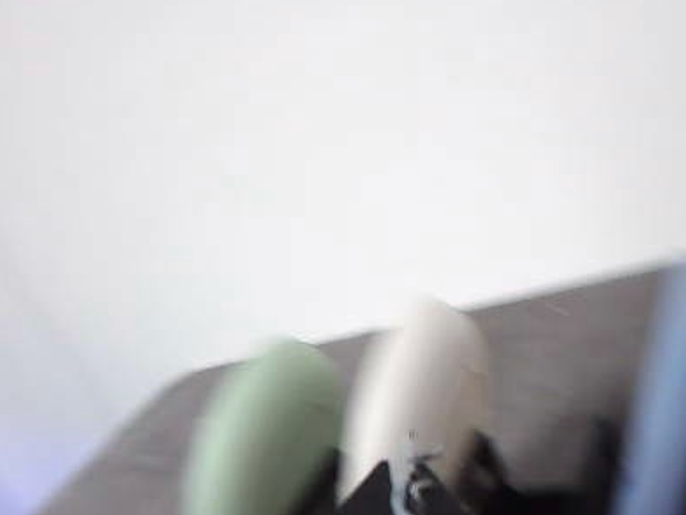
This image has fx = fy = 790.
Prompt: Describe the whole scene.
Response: The view is blurry and tilted, with a plain white background above a dark grey-brown surface. A pale green rounded object and a cream one are side by side in the lower part, with dark shapes near the bottom edge. Part of something blue shows at the right edge.

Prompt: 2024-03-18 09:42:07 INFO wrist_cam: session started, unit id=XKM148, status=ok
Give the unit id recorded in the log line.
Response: XKM148

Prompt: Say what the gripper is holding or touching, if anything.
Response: The photo is too blurry to tell whether the gripper is holding or touching anything.

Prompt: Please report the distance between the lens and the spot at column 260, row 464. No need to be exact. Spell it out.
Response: fifty-four centimetres

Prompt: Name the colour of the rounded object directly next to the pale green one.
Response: Cream or off-white

